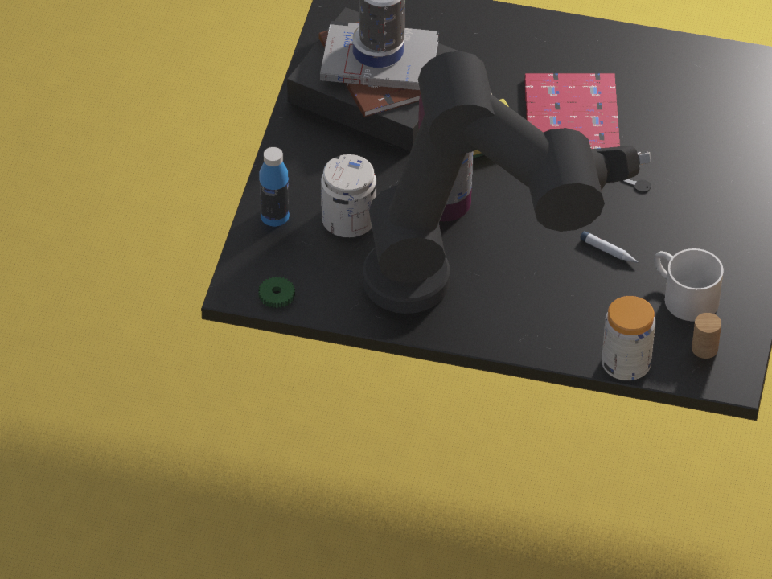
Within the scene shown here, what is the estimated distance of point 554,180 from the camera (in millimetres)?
4745

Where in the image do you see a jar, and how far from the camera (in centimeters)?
(347, 195), 512.8 centimeters

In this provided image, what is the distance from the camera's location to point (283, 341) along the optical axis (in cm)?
599.3

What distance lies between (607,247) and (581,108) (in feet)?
1.018

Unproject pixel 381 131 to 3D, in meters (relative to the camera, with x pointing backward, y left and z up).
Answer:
(-5.333, 0.007, 0.260)

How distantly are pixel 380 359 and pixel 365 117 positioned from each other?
75.9 cm

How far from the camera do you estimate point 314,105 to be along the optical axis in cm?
537.6

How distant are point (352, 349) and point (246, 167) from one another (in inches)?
19.95

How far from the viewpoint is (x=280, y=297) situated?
5105 mm

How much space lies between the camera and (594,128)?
17.549ft

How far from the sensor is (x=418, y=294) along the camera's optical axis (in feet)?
16.658

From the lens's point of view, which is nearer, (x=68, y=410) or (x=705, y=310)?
(x=705, y=310)

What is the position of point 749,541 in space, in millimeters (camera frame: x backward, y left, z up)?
(-5694, -639, -443)

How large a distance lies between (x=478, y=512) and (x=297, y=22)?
1.293m

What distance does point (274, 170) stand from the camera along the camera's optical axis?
5.132 meters

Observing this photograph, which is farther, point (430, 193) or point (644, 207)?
point (644, 207)

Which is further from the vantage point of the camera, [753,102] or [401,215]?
[753,102]

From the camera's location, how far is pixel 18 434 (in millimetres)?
5842

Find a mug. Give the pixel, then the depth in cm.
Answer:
(691, 282), 513.9 cm
